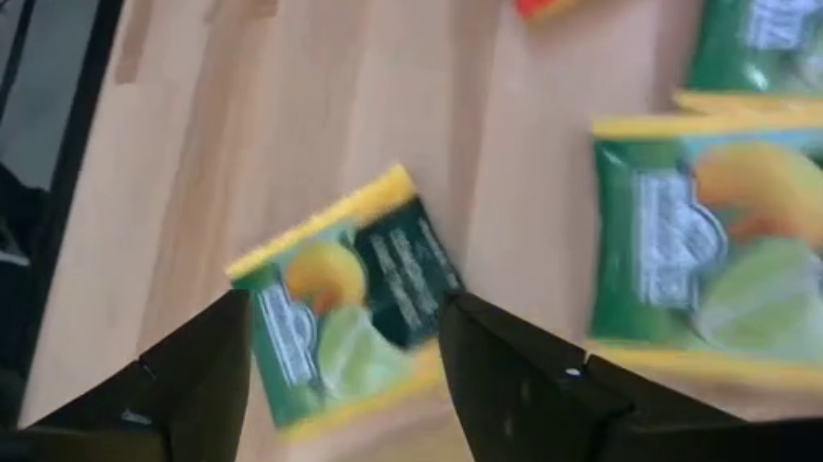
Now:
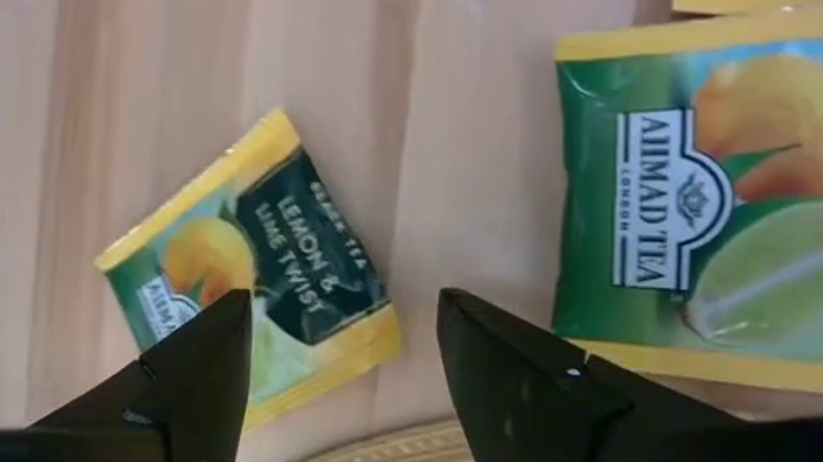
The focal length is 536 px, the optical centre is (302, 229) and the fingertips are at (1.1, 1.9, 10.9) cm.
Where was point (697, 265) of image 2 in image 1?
[703, 289]
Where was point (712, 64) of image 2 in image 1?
[708, 144]
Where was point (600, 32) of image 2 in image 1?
[622, 116]
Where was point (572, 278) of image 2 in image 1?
[606, 296]
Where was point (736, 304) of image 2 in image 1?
[734, 319]
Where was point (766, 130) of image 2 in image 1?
[748, 193]
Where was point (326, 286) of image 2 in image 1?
[422, 303]
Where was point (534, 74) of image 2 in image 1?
[575, 148]
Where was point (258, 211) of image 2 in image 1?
[373, 240]
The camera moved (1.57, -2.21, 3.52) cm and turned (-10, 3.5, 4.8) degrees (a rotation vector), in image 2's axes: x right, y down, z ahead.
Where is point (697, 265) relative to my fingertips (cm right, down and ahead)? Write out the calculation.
In image 1: (703, 289)
Lens distortion: small
With the camera's turn undone = (703, 289) rotated by (10, -3.5, -4.8) degrees = (654, 164)
Disparity in y = 164 − 265 = -101 px
Pixels from centre = 164 − 229 = -65 px
Depth = (focal length × move down − pixels from centre × move ahead) / disparity = (536 × (-2.21) − (-65) × 3.52) / (-101) = (-1184.56 − (-228.8)) / (-101) = -955.76 / (-101) = 9.5 cm
Right of the camera = (x − centre x) × depth / focal length = (697 − 302) × 9.5 / 536 = 7.0 cm
Down from the camera = (y − centre y) × depth / focal length = (265 − 229) × 9.5 / 536 = 0.6 cm
Offset = (right, down, depth) − fingertips = (7.0, 0.6, 9.5) − (1.1, 1.9, 10.9) = (5.9, -1.3, -1.4) cm
Is that point where the fingertips would close? no
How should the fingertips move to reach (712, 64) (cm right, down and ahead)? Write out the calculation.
In image 1: (708, 144)
Lens distortion: small
With the camera's turn undone = (708, 144) rotated by (10, -3.5, -4.8) degrees = (664, 17)
Disparity in x = 664 − 712 = -48 px
Pixels from centre = 664 − 302 = 362 px
Depth = (focal length × move right − pixels from centre × move ahead) / disparity = (536 × 1.57 − 362 × 3.52) / (-48) = (841.52 − 1274.24) / (-48) = -432.72 / (-48) = 9.0 cm
Right of the camera = (x − centre x) × depth / focal length = (712 − 302) × 9.0 / 536 = 6.9 cm
Down from the camera = (y − centre y) × depth / focal length = (64 − 229) × 9.0 / 536 = -2.8 cm
Offset = (right, down, depth) − fingertips = (6.9, -2.8, 9.0) − (1.1, 1.9, 10.9) = (5.8, -4.7, -1.9) cm
Is that point where the fingertips would close? no
